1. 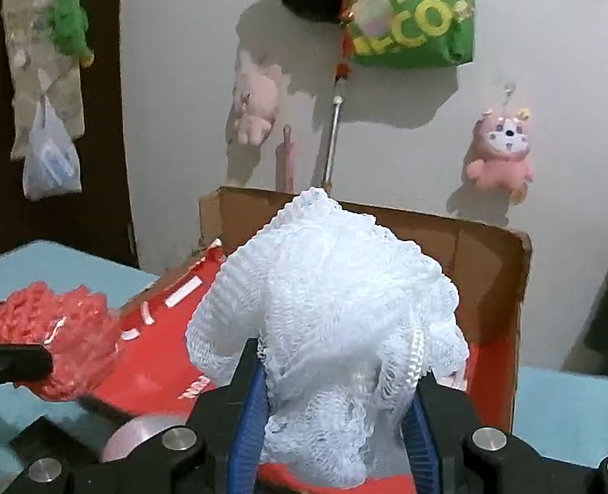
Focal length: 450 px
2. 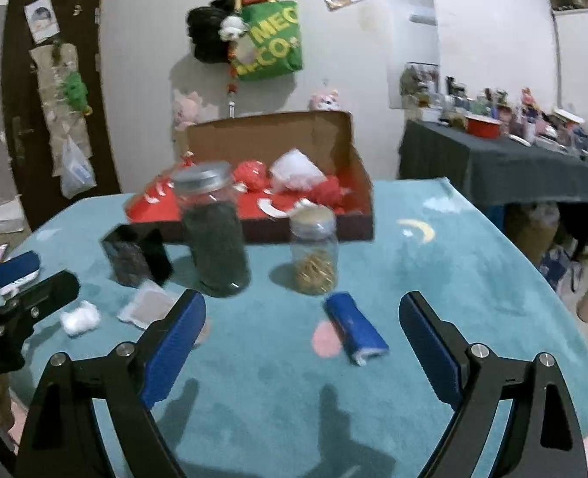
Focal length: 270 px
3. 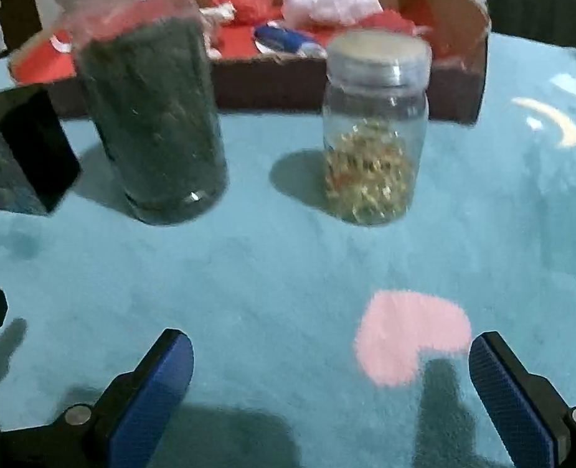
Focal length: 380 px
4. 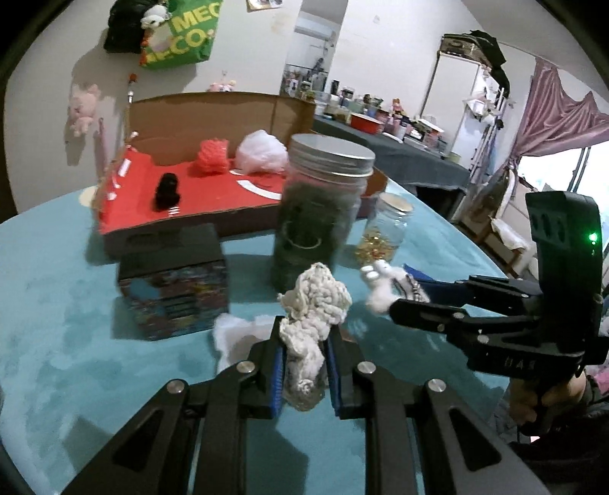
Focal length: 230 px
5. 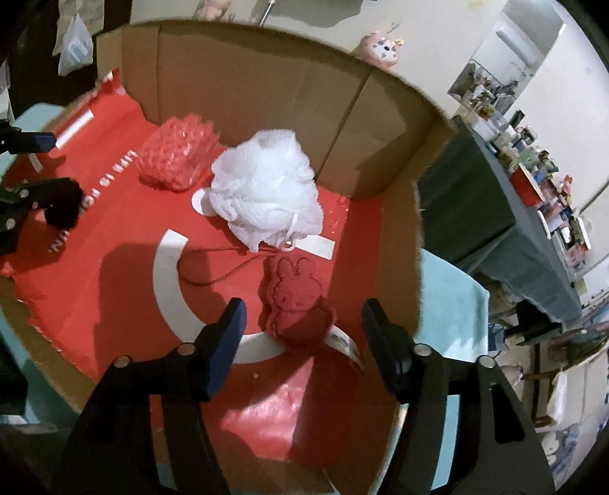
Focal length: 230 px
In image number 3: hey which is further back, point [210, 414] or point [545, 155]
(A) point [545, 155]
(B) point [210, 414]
(A) point [545, 155]
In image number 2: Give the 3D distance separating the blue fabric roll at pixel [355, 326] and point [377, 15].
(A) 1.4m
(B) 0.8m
(A) 1.4m
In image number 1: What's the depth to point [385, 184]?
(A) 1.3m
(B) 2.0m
(A) 1.3m
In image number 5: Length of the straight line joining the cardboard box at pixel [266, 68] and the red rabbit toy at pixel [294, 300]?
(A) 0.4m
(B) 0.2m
(B) 0.2m
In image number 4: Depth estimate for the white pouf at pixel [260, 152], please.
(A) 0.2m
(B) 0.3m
(B) 0.3m
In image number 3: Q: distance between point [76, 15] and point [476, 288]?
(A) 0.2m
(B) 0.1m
(A) 0.2m
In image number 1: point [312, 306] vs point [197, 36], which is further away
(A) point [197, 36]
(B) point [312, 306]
(A) point [197, 36]
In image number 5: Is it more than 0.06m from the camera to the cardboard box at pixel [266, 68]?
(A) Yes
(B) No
(A) Yes
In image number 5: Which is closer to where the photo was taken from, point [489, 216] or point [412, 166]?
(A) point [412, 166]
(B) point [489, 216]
(A) point [412, 166]
